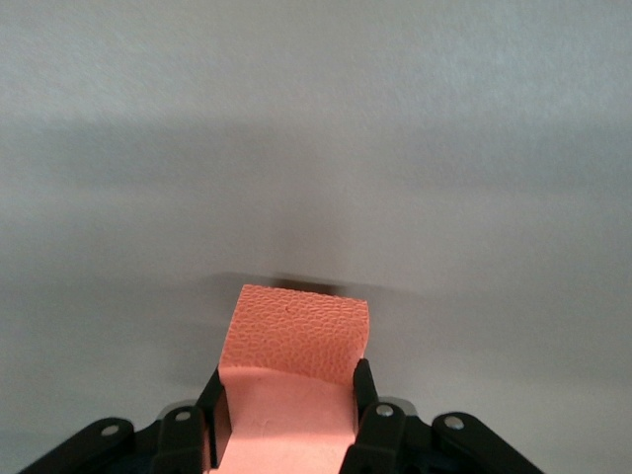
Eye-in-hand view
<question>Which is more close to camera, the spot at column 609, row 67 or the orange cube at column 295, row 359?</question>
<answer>The orange cube at column 295, row 359.</answer>
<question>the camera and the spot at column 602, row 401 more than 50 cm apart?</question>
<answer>No.</answer>
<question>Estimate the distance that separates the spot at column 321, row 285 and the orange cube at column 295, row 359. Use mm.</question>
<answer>73 mm.</answer>
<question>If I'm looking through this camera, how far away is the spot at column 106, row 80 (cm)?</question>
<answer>17.8 cm.</answer>
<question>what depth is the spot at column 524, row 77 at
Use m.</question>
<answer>0.174 m.</answer>
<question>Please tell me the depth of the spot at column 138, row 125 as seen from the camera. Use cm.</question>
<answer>18.5 cm.</answer>
